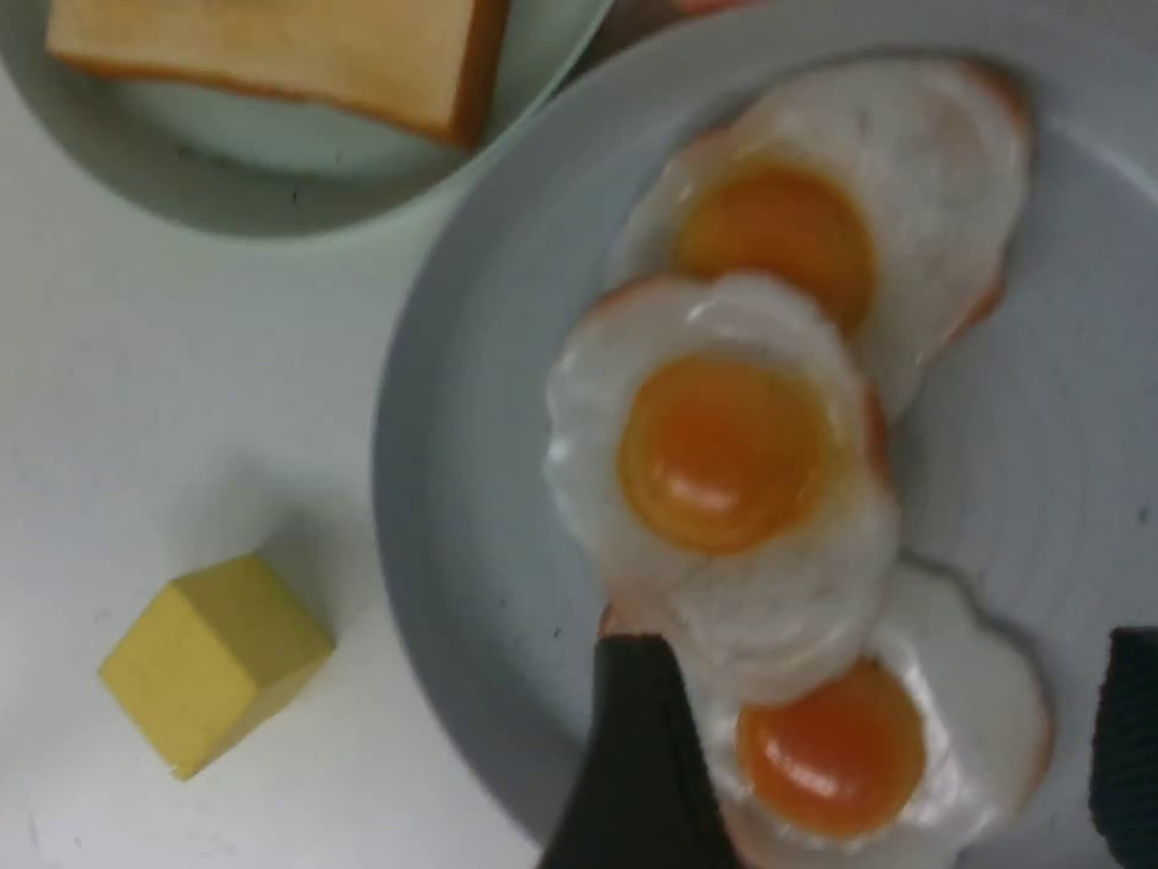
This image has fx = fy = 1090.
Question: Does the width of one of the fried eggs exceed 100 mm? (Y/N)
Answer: N

